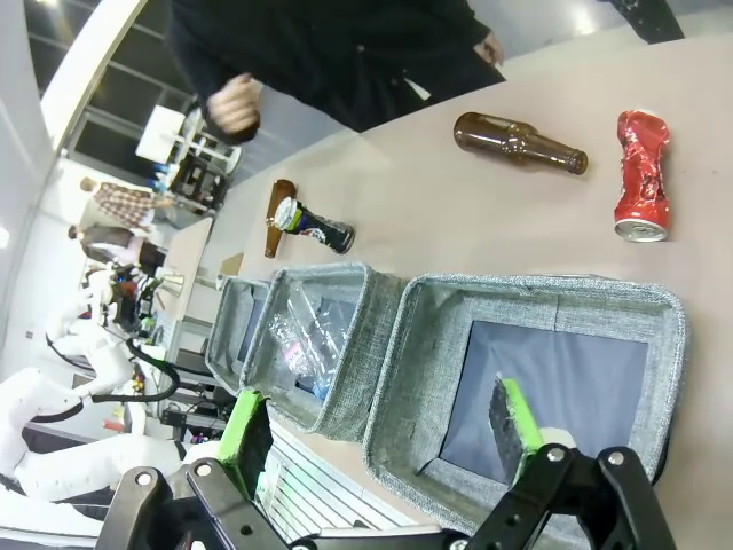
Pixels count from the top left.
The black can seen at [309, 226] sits sixty-nine centimetres from the camera.
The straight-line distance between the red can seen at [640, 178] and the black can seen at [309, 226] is fifty-one centimetres.
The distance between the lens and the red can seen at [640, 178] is thirty centimetres.
